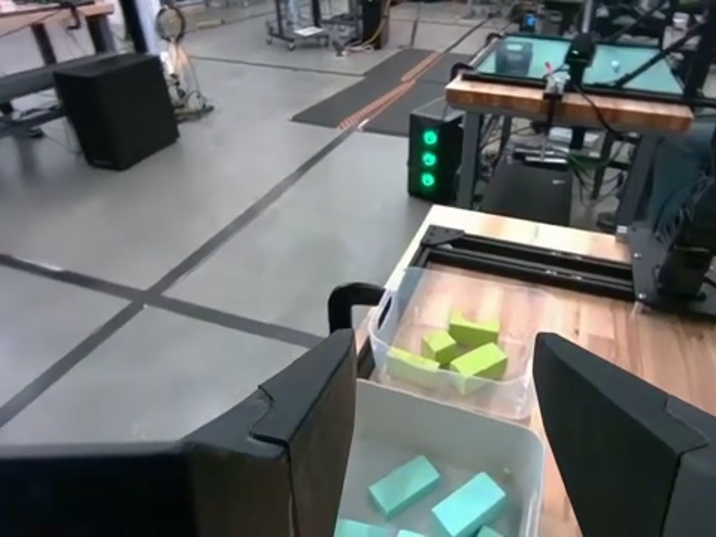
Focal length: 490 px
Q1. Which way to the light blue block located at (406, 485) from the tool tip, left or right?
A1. My answer: left.

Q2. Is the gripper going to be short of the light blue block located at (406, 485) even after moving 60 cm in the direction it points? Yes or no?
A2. no

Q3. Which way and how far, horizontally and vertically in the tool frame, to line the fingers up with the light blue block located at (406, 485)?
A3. Go 1.9 cm to the left and 27.2 cm down.

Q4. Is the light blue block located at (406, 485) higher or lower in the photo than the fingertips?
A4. The light blue block located at (406, 485) is lower in the photo.

